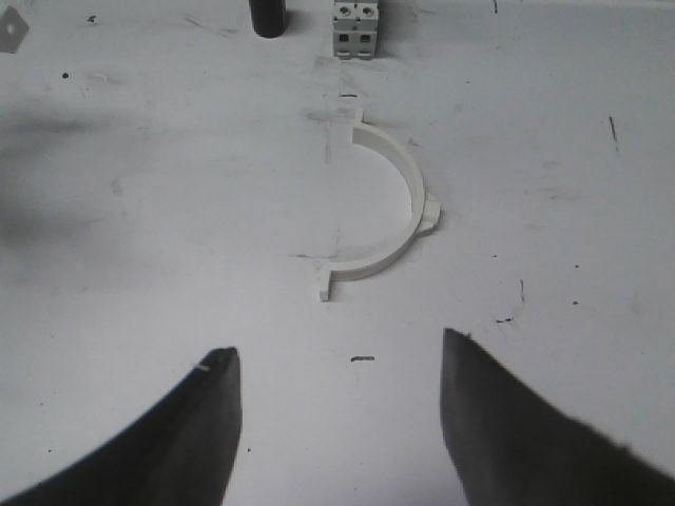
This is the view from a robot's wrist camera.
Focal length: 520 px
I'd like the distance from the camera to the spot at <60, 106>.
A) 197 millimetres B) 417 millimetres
B
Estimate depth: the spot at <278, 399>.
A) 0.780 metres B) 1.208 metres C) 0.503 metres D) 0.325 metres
D
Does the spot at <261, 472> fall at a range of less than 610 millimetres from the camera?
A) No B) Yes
B
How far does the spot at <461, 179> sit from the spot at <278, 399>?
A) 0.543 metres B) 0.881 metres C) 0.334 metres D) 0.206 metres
D
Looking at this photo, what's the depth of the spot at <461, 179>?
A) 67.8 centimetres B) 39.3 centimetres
B
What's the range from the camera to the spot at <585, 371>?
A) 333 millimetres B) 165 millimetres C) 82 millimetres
A
